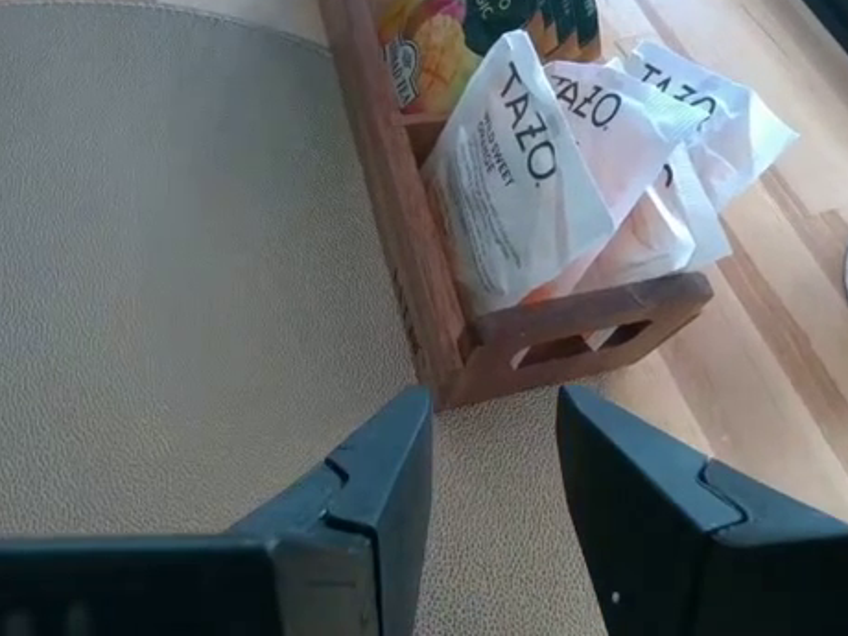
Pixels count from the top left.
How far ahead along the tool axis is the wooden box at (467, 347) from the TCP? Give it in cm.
5.0 centimeters.
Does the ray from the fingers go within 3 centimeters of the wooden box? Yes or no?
Yes.
